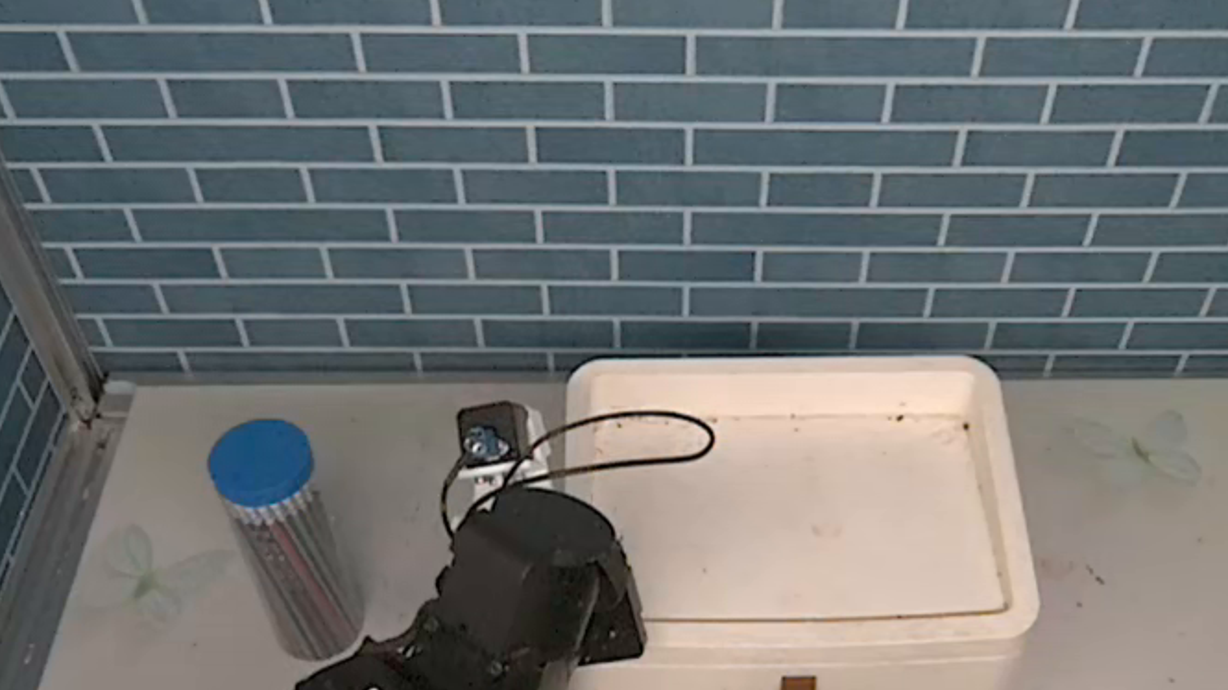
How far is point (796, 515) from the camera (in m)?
0.824
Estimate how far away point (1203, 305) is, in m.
1.222
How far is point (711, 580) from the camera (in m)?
0.796
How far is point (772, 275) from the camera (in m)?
1.186
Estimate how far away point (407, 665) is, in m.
0.607
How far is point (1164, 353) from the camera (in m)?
1.269
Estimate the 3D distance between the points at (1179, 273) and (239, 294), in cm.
82.4
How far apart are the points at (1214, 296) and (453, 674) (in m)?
0.879
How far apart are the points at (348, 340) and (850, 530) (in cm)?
61.0
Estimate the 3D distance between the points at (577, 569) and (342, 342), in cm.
73.3
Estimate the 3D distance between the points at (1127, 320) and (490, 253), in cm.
57.4
